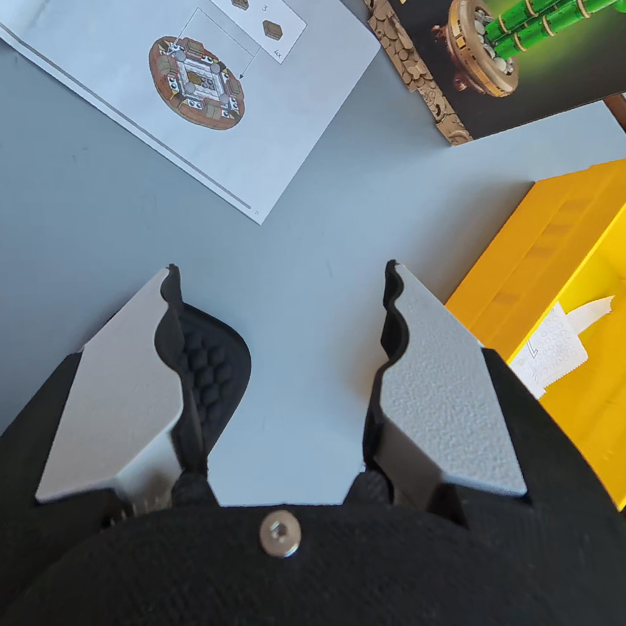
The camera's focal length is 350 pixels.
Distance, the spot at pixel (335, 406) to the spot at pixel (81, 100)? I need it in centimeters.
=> Looks like 32.6 centimeters.
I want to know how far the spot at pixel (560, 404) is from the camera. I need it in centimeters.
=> The camera is 41.6 centimeters from the spot at pixel (560, 404).
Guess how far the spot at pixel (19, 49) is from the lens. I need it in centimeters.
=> Approximately 20.0 centimeters.
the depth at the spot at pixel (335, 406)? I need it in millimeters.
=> Its depth is about 348 millimeters.
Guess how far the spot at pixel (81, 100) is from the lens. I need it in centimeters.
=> I'd estimate 21.9 centimeters.
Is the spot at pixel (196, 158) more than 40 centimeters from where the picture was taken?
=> no
